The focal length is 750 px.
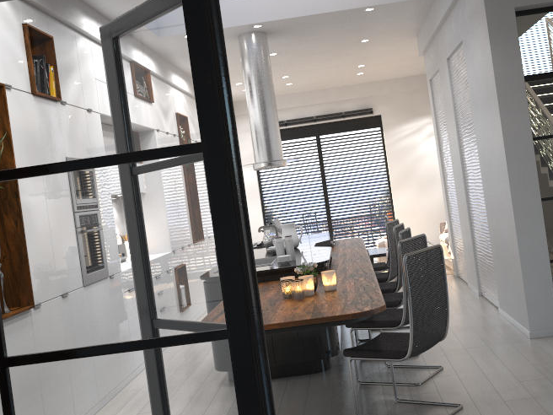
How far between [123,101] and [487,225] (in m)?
5.95

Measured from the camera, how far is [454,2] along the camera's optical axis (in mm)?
7196

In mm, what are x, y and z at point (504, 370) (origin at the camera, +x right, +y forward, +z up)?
(1611, 5256, -1152)

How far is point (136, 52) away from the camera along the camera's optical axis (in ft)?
6.75

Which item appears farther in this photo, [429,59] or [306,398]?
[429,59]

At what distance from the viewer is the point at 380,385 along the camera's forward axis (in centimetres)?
536

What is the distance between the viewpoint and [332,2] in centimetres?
810

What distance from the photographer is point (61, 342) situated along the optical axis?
2.10 metres

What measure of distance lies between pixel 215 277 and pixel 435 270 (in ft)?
8.85

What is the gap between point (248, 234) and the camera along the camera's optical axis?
2.03m

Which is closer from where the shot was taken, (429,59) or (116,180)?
(116,180)

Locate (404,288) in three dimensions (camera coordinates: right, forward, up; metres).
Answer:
(0.89, 5.18, -0.56)

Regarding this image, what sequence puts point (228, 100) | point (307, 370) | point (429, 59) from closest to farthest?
point (228, 100)
point (307, 370)
point (429, 59)

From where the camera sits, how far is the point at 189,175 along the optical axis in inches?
80.8

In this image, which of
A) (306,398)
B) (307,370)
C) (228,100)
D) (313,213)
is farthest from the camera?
(313,213)

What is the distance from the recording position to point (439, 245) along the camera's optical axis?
4.55m

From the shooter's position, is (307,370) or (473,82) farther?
(473,82)

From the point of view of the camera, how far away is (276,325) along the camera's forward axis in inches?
154

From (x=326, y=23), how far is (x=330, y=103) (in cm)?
586

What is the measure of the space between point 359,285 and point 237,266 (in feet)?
9.60

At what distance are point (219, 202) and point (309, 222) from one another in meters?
12.8

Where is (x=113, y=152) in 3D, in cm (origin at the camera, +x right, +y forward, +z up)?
(-45, 207, 15)

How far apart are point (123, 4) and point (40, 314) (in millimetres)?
883
